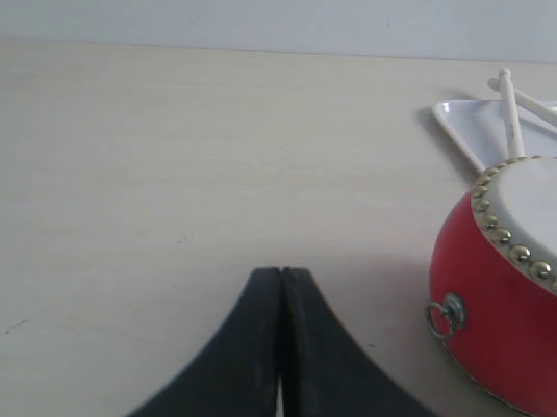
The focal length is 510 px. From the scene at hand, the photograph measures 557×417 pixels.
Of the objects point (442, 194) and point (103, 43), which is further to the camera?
point (103, 43)

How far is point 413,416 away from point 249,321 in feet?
0.112

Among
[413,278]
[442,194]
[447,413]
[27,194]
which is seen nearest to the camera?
[447,413]

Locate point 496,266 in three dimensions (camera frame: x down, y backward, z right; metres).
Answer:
(0.028, -0.257, 0.107)

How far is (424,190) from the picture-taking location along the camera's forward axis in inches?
17.83

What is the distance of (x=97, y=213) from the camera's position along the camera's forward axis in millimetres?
392

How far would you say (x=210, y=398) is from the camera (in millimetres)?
70

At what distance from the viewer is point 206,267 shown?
36.0cm

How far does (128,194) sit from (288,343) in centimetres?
34.1

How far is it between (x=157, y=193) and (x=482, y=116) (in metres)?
0.368

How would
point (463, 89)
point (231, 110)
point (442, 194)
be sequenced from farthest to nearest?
point (463, 89)
point (231, 110)
point (442, 194)

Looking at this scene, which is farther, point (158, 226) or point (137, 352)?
point (158, 226)

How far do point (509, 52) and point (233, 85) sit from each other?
1.290ft

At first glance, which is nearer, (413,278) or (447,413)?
(447,413)

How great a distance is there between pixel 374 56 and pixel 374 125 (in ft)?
0.610

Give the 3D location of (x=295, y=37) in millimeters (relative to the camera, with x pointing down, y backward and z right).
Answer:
(-222, -652, 22)

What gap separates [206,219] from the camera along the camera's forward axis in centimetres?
39.8

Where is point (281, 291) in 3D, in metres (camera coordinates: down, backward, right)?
(0.016, -0.103, 0.001)

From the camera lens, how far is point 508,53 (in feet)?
2.277

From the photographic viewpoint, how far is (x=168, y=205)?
1.333 feet

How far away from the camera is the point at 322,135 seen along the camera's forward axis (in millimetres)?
509

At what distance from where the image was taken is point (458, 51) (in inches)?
26.97

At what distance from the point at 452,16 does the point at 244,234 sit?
0.452m
